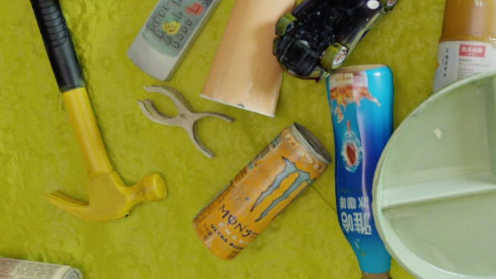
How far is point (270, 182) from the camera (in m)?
0.70
